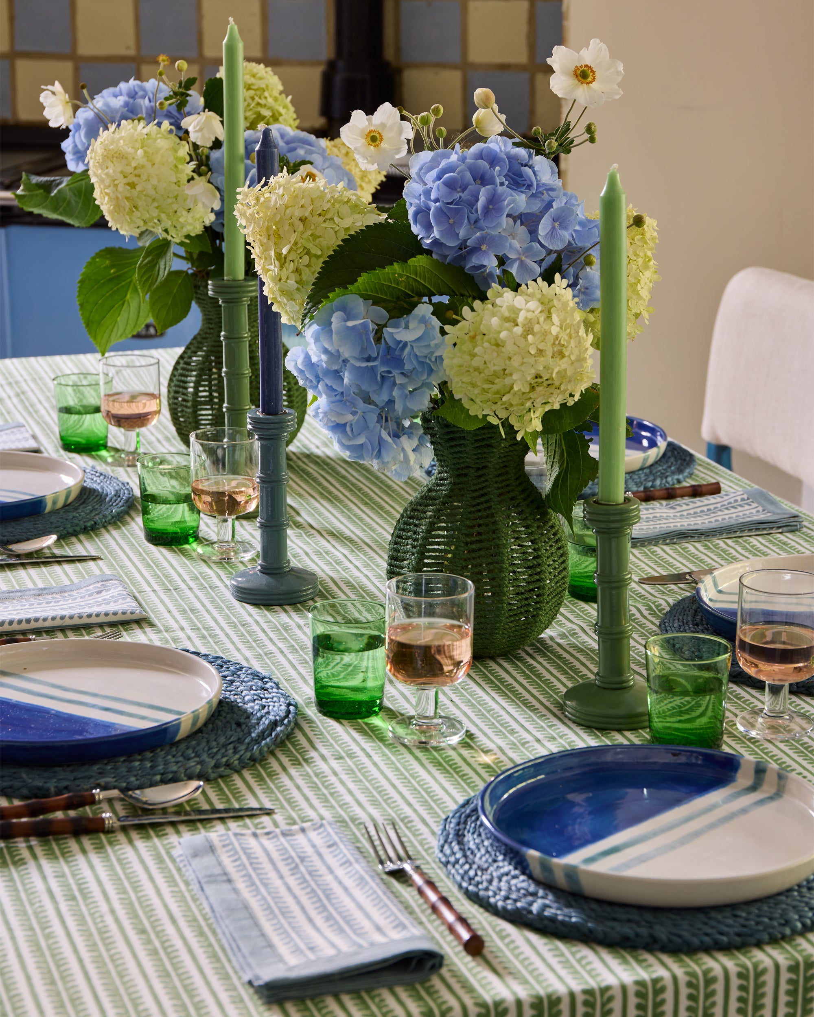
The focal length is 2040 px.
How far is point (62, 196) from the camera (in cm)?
243.8
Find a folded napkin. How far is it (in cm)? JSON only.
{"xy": [304, 912], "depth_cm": 144.1}
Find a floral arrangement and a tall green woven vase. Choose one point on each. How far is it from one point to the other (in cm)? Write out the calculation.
Floral arrangement: pixel (451, 283), depth ≈ 175.5 cm
Tall green woven vase: pixel (485, 535), depth ≈ 185.1 cm
Offset in the image plane ≈ 22.1 cm
Depth offset = 185.1 - 175.5 = 9.6 cm
Straight-line distance = √(offset in the image plane² + depth offset²) = √(22.1² + 9.6²) = 24.1 cm
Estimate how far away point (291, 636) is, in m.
1.931
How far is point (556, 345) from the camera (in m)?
1.671
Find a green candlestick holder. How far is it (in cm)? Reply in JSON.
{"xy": [611, 629], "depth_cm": 175.0}
